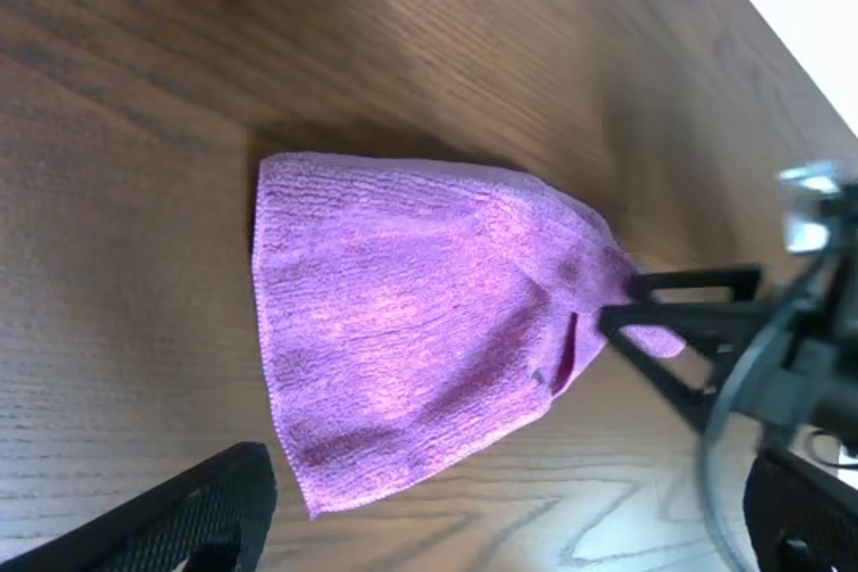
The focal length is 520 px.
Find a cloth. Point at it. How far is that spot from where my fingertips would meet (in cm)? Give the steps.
Where the fingertips would meet: at (499, 470), depth ≈ 9.5 cm
Cloth: at (442, 270), depth ≈ 29.2 cm
Forward = object depth - fingertip depth = 29.2 - 9.5 = 19.7 cm
Right of the fingertips ≈ -3.4 cm
Down from the fingertips ≈ -4.3 cm
Total distance = sqrt(forward^2 + right^2 + down^2) = sqrt(19.7^2 + (-3.4)^2 + (-4.3)^2) = 20.4 cm
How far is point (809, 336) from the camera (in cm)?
21.5
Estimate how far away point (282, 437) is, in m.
0.245
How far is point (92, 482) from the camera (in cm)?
19.9
